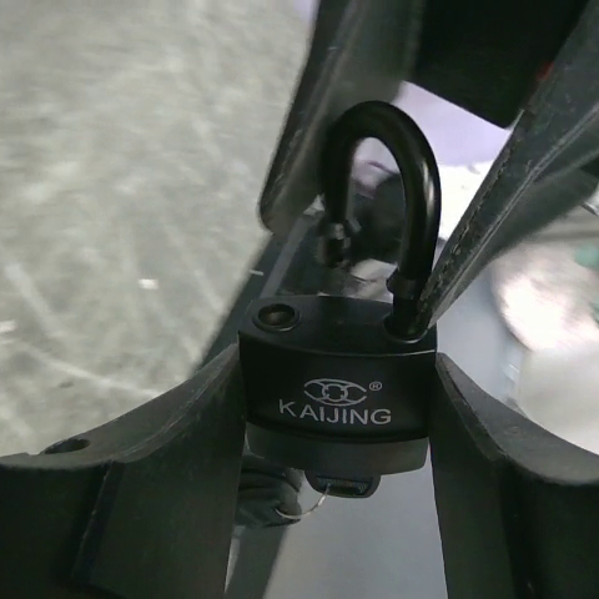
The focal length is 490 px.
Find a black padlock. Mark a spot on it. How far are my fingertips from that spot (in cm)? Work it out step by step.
Where the fingertips would meet: pixel (343, 360), depth ≈ 14.9 cm
Black padlock: pixel (341, 371), depth ≈ 12.4 cm
Ahead = object depth - fingertip depth = 12.4 - 14.9 = -2.5 cm
Right of the fingertips ≈ 0.0 cm
Down from the fingertips ≈ 0.0 cm
Straight-line distance = √(ahead² + right² + down²) = √((-2.5)² + 0.0² + 0.0²) = 2.5 cm
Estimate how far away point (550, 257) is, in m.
0.835
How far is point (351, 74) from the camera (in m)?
0.122
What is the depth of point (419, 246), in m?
0.113
